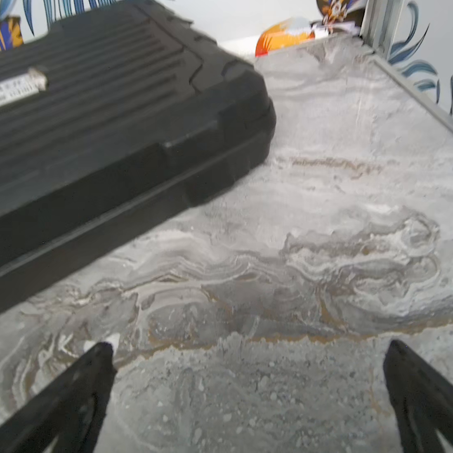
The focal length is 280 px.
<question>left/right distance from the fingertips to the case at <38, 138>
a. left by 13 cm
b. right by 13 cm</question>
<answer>a</answer>
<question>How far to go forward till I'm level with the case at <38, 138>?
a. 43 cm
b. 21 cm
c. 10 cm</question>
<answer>c</answer>
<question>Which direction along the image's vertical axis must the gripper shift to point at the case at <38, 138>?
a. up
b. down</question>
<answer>a</answer>
